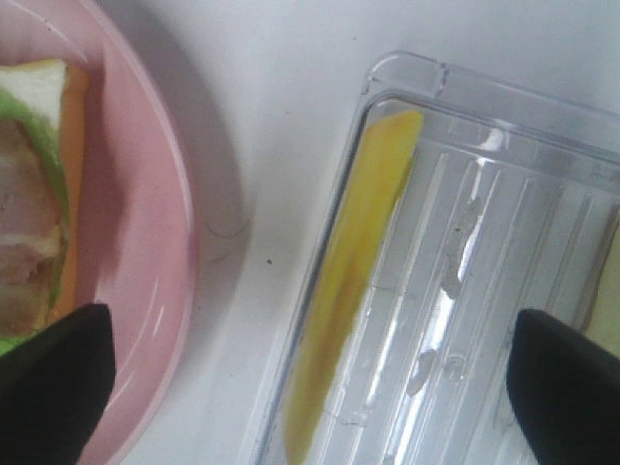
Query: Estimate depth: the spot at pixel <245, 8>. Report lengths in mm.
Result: 182
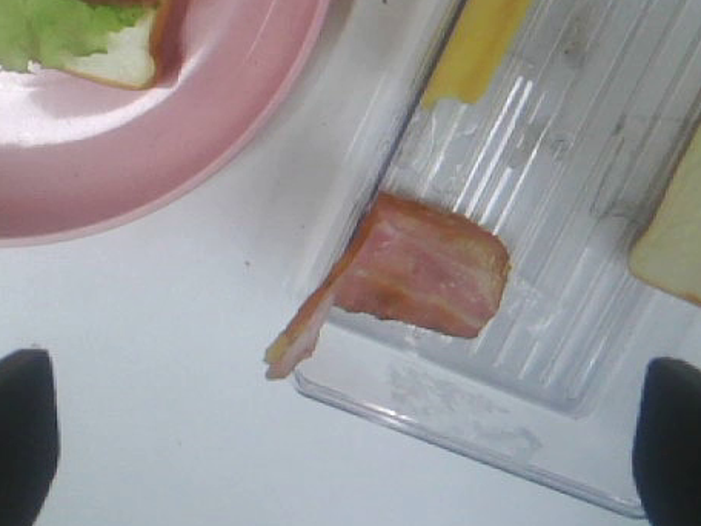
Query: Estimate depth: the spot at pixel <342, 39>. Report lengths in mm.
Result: 254
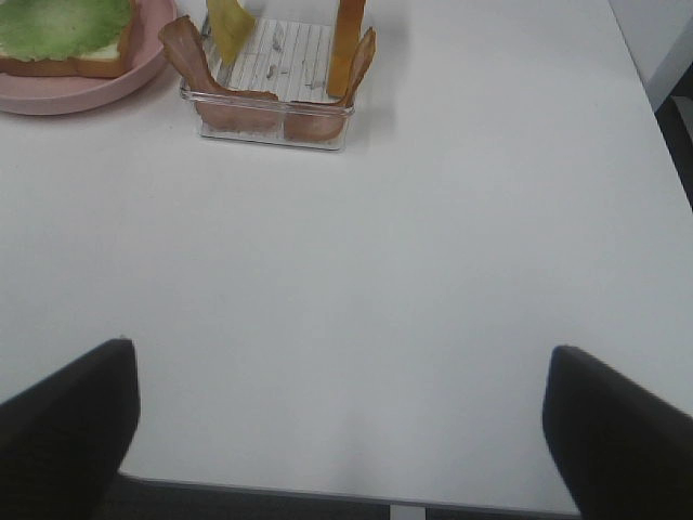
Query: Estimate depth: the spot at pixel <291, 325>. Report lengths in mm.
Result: 352
